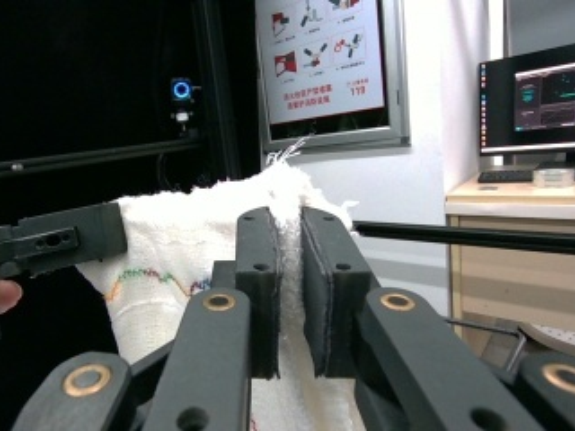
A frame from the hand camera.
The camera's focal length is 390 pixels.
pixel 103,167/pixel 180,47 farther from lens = pixel 180,47
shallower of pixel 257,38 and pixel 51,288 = pixel 51,288
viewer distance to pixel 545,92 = 4.8 ft
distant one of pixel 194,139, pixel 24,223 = pixel 194,139
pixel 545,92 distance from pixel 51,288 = 5.9 ft
